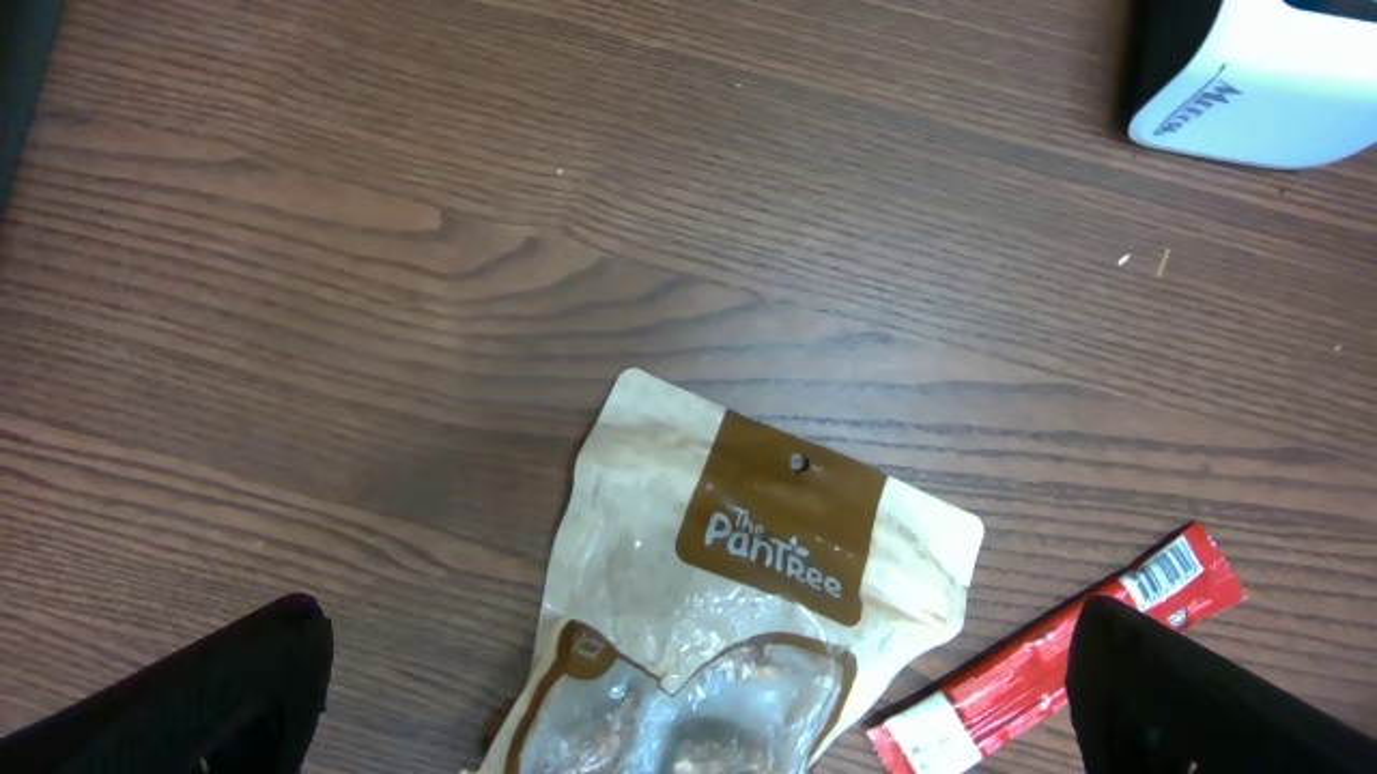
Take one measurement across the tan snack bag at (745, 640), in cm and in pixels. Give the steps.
Physical span ≈ 13.5 cm
Edge pixels: (547, 569), (883, 690)
Apparent span = √((883 − 547)² + (690 − 569)²) = 357 px
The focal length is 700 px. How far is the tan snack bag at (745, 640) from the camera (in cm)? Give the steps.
Distance from the camera = focal length × physical span ÷ apparent span = 700 × 13.5 ÷ 357 = 26.5 cm
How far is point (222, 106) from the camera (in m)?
0.284
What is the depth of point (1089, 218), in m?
0.292
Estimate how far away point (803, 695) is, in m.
0.254
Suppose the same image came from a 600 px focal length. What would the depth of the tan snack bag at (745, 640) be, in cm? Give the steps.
Distance from the camera = focal length × physical span ÷ apparent span = 600 × 13.5 ÷ 357 = 22.7 cm
